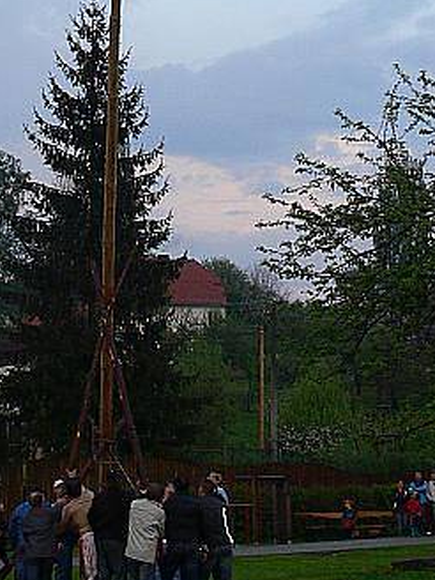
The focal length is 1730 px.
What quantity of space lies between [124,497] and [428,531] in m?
28.2

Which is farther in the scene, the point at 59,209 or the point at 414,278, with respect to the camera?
the point at 59,209

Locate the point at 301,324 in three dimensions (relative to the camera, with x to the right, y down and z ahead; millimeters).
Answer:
(1716, 699, 35606)

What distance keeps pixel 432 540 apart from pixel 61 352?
54.3 ft

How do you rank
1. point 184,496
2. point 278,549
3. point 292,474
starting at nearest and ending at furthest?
point 184,496 < point 278,549 < point 292,474

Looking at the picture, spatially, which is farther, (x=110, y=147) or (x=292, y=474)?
(x=292, y=474)

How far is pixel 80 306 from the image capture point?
202ft

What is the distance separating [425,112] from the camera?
93.5 feet

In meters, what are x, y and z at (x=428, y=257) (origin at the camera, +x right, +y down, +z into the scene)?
(3.22, -0.50, 26.54)

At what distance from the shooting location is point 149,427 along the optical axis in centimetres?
5871

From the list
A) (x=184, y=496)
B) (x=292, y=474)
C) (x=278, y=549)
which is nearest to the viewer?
(x=184, y=496)

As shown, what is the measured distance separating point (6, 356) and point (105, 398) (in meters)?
36.3

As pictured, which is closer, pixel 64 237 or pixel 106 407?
pixel 106 407

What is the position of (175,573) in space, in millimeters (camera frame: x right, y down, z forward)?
(-580, 3912, 24276)

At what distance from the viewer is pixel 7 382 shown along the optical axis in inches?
2332

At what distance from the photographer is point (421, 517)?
51.0m

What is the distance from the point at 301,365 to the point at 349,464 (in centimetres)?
3604

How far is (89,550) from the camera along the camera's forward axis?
23.6 m

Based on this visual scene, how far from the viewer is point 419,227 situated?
2693 cm

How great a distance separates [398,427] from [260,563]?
40.2 feet

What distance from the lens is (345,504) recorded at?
52832 mm

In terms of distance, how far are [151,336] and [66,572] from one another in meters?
34.6

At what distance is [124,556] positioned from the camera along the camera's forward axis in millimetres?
24125
